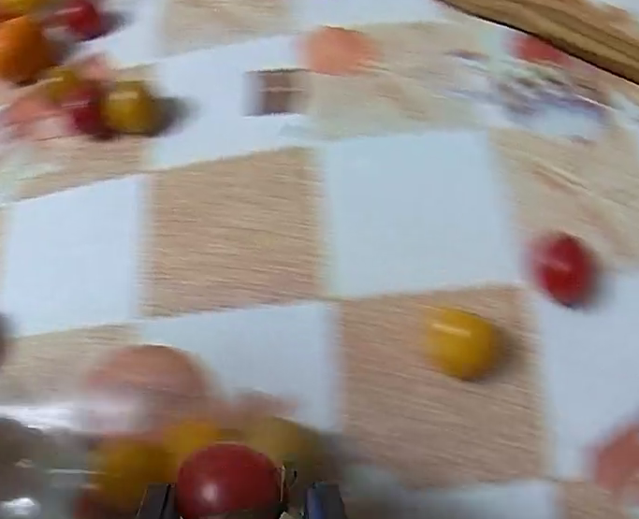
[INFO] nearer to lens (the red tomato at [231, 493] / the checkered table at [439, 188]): red tomato
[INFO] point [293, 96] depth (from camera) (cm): 22.8
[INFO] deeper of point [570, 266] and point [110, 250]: point [110, 250]
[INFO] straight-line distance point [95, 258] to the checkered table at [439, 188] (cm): 12.9
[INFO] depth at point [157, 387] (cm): 18.2
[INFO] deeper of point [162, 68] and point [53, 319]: point [162, 68]
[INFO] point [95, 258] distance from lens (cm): 20.6
